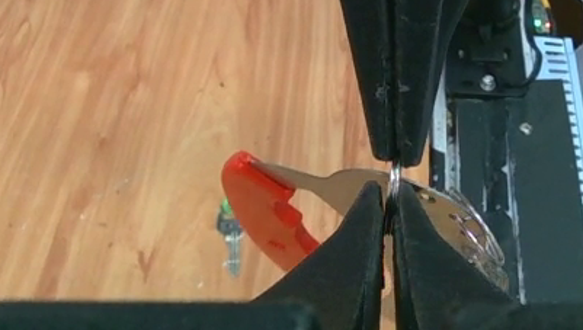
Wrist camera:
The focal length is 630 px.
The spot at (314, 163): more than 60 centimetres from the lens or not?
nope
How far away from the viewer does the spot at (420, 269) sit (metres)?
0.091 metres, roughly.
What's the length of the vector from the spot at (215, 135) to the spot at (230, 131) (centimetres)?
My estimate is 1.2 centimetres.
